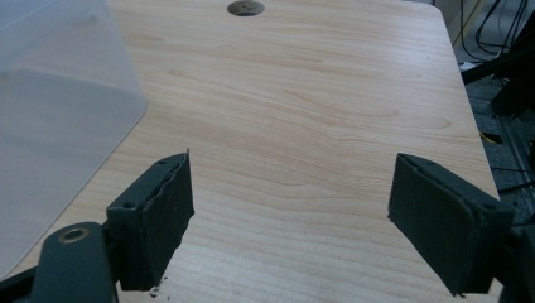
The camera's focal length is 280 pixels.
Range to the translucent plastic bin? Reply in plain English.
Close to 16cm.
